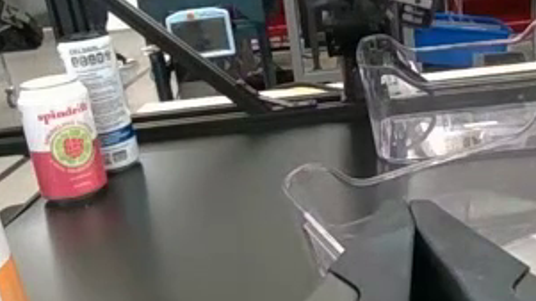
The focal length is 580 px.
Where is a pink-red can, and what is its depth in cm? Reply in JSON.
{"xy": [59, 129], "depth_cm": 58.1}
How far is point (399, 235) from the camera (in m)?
0.087
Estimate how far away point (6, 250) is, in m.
0.384
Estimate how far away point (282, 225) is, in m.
0.514
